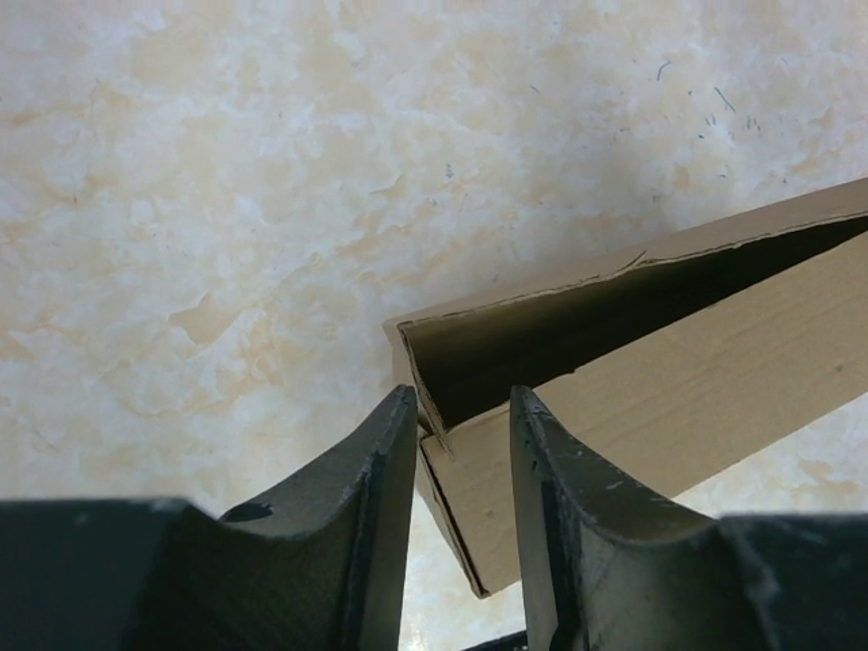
Does the end effector have to travel left to line up with the box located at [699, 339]?
1) Yes 2) No
2

Approach-axis distance from fingertips to the box, please.
1) 12.3cm 2) 6.1cm 3) 3.0cm 4) 24.8cm
2

